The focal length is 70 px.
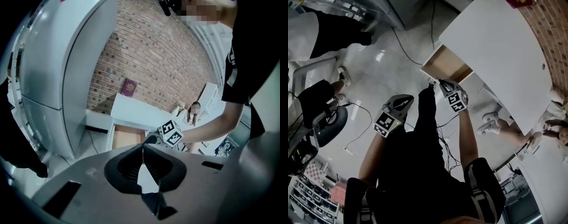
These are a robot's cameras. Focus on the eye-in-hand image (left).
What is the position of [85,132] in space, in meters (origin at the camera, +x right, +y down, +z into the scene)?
(-0.827, 0.306, 0.774)

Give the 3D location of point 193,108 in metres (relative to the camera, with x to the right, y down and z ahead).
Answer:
(1.010, -0.064, 1.078)

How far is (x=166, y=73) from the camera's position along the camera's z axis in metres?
0.83

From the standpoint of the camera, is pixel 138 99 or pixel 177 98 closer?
pixel 138 99

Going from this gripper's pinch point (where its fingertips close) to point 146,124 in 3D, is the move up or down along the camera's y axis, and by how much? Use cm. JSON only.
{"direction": "down", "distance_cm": 3.1}

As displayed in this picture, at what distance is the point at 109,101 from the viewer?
0.81 metres

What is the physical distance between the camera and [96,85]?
2.170 ft

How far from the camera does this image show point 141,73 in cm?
75.9

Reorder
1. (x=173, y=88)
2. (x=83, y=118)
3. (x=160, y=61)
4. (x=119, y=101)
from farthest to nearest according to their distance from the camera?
(x=173, y=88)
(x=160, y=61)
(x=83, y=118)
(x=119, y=101)

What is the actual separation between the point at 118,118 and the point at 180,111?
129.8cm

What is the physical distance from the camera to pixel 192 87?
42.64 inches

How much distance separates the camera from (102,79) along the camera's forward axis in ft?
2.15

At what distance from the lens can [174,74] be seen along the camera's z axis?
0.87m

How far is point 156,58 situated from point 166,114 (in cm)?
80.3

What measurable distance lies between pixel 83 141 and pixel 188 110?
1833mm

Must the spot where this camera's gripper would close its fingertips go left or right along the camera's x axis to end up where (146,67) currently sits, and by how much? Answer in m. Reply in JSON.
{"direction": "right", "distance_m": 0.050}

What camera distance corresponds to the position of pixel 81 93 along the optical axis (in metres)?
0.44

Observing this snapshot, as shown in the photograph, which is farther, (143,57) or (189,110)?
(189,110)

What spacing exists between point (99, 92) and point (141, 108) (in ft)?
1.80

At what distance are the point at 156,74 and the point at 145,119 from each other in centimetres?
66.7

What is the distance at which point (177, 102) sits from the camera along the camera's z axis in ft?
3.81

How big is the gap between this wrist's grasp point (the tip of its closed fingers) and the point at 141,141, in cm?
50.6

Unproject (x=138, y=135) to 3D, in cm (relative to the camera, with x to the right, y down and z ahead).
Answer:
(-3.1, 21.8, 60.4)

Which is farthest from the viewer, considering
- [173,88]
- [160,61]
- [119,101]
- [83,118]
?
[173,88]

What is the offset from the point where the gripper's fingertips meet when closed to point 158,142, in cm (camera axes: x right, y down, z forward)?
(6.8, 7.7, 15.2)

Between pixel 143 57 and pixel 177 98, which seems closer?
pixel 143 57

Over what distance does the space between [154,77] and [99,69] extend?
69.4 cm
